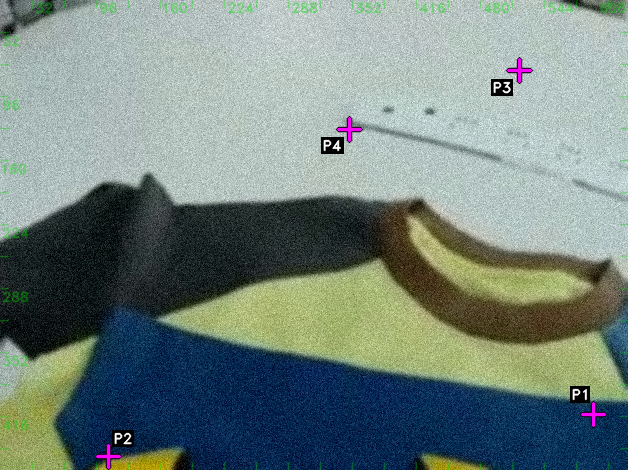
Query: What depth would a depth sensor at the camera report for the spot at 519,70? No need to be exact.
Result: 41 centimetres
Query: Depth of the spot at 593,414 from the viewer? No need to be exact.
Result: 15 centimetres
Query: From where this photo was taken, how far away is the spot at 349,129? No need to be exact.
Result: 34 centimetres
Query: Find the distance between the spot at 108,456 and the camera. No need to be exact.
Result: 15 centimetres
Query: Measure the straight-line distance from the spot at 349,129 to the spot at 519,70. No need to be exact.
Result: 22 centimetres
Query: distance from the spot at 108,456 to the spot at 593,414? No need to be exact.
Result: 20 centimetres
